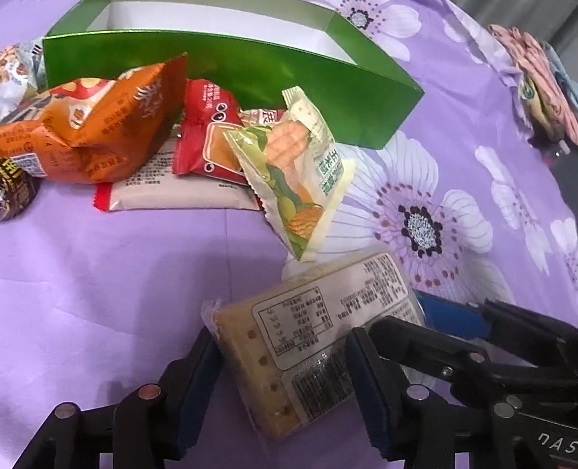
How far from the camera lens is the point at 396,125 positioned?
0.794 feet

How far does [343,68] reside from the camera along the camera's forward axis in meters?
0.181

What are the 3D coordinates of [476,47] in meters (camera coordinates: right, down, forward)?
(0.405, -0.418, 0.475)

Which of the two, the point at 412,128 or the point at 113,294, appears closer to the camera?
the point at 113,294

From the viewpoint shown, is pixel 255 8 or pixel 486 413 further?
pixel 255 8

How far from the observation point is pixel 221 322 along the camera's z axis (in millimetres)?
105

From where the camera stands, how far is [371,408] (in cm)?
7.5

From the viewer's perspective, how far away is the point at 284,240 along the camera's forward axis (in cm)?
16.0

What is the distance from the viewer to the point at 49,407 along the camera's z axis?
7.5 centimetres

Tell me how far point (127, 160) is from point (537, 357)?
0.759 feet

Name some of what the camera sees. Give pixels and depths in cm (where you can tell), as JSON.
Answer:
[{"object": "white snack bag", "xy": [4, 72]}, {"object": "green box", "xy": [238, 62], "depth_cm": 16.0}, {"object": "flat pale packet", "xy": [184, 190], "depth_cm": 15.1}, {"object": "folded laundry", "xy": [549, 86]}, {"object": "worktop", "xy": [41, 288], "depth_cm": 10.0}]

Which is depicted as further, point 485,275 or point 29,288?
point 485,275

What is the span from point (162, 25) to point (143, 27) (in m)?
0.023

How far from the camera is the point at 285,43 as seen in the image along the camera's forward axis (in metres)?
0.336

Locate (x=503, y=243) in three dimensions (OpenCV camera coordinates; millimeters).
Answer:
(241, 5, 280)

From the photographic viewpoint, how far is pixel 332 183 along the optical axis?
0.184m

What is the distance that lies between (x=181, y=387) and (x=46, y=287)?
0.275ft

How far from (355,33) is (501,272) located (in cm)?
29.4
